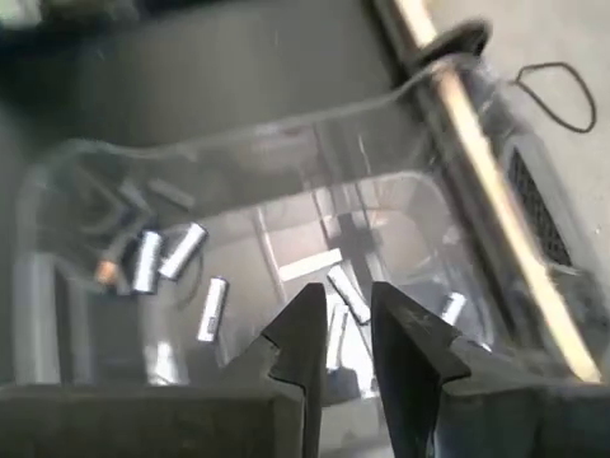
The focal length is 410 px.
Find the depth of the surface at (559, 146). Use inches. Leave out the unit.
=> 48.9
What's the depth to the surface at (338, 162)? Use inches. Leave out the unit.
=> 12.9
Measured from the camera, is the surface at (170, 32) farther than the surface at (123, 213)?
=> Yes.
